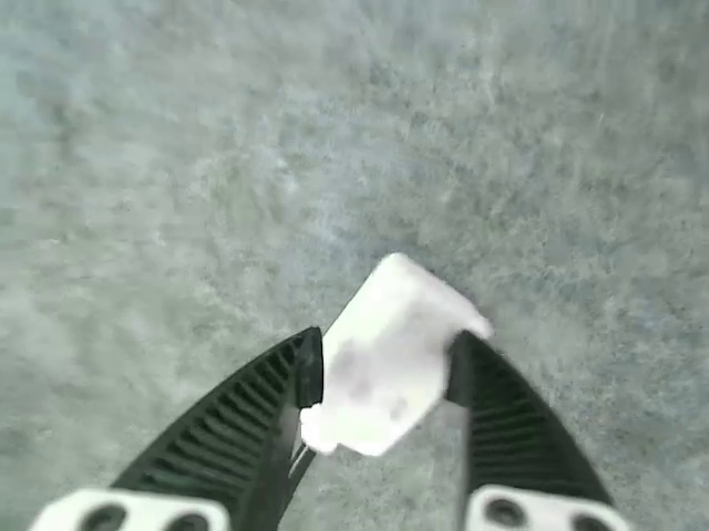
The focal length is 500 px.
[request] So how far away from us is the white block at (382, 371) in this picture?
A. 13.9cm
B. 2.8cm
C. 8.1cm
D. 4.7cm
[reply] A. 13.9cm
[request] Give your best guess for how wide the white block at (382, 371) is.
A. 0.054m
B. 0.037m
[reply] B. 0.037m
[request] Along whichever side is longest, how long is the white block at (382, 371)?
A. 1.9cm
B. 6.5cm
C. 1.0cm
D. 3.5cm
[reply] B. 6.5cm
